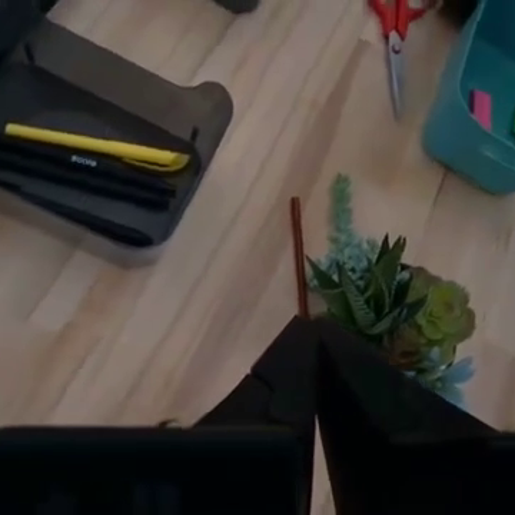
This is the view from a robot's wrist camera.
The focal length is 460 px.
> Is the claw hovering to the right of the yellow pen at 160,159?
Yep
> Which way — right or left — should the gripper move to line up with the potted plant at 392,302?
Right
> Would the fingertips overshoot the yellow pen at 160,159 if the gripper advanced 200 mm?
Nope
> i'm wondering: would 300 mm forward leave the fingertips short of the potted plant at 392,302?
Nope
